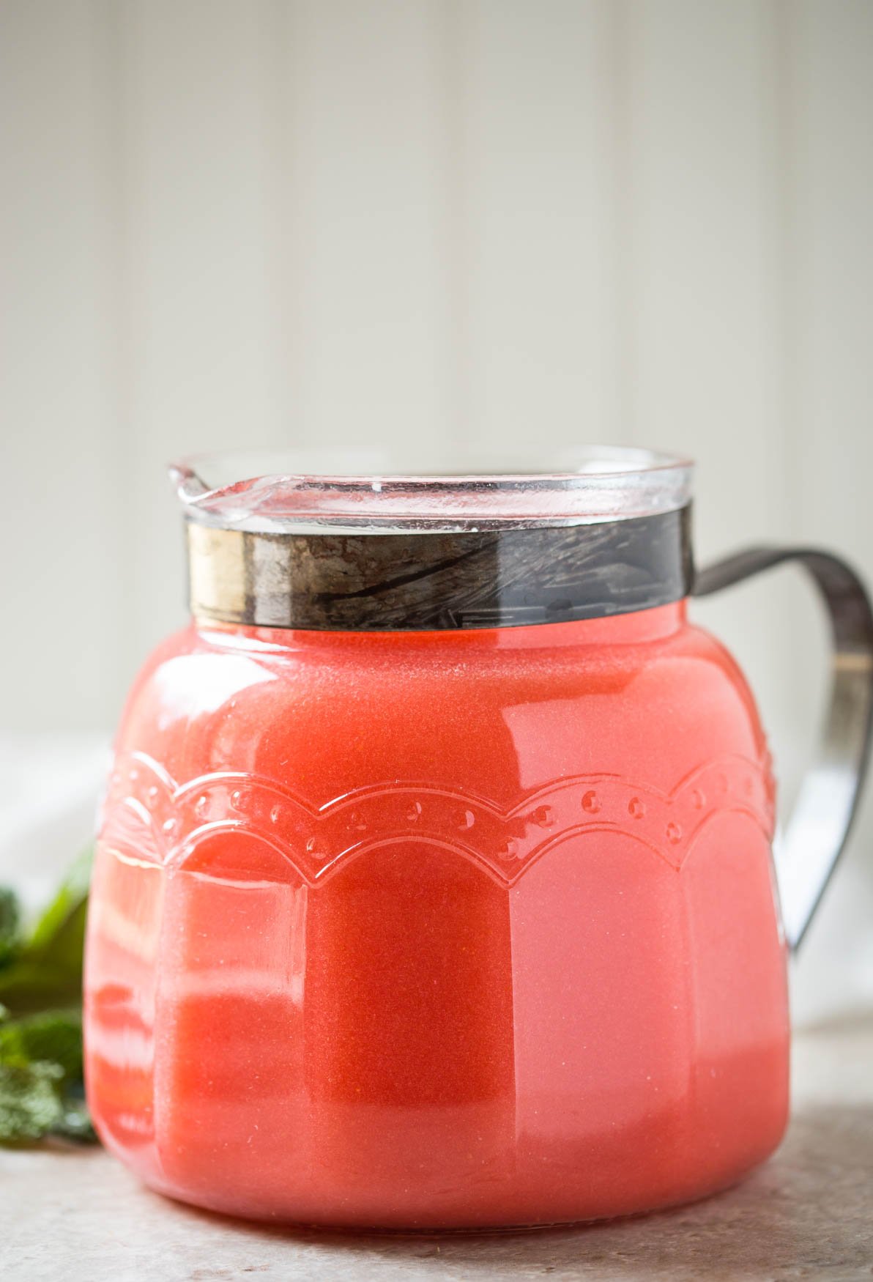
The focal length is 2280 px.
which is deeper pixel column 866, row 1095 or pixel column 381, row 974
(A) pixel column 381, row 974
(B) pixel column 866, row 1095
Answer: (B) pixel column 866, row 1095
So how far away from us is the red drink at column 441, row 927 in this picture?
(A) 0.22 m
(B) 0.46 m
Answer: (B) 0.46 m
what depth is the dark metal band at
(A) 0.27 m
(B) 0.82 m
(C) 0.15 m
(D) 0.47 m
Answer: (D) 0.47 m
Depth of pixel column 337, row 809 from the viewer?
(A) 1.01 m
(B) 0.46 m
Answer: (B) 0.46 m
